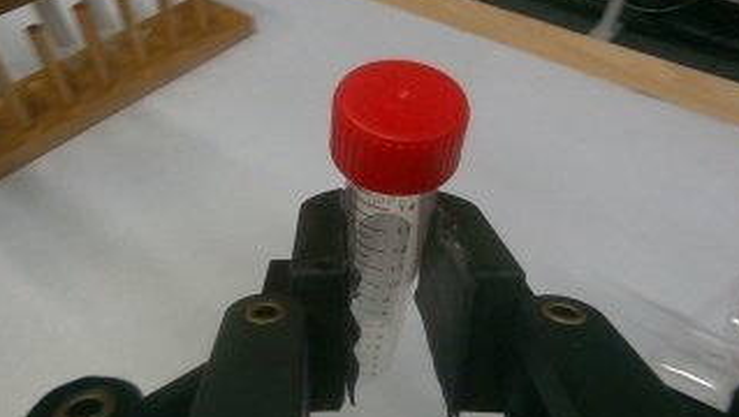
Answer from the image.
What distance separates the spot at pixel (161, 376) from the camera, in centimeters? 22 cm
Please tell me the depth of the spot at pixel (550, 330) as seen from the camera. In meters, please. 0.07 m
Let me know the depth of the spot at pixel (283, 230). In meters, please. 0.28 m
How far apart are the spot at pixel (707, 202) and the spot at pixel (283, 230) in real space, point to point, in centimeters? 26 cm
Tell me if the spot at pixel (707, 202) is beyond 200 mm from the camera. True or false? true
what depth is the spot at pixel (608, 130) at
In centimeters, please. 36 cm
